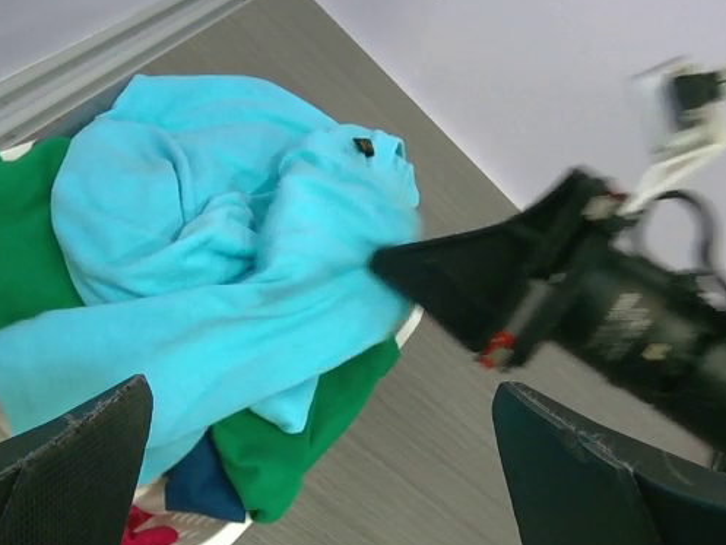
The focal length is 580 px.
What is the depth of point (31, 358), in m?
0.238
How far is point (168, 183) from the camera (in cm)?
30.3
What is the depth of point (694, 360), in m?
0.236
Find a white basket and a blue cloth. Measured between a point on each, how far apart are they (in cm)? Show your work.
White basket: at (208, 538), depth ≈ 29.1 cm
Blue cloth: at (224, 216), depth ≈ 29.4 cm
Gap in the image plane ≈ 16.4 cm
Depth gap = 29.4 − 29.1 = 0.3 cm
Distance = √(gap in the image plane² + depth gap²) = √(16.4² + 0.3²) = 16.4 cm
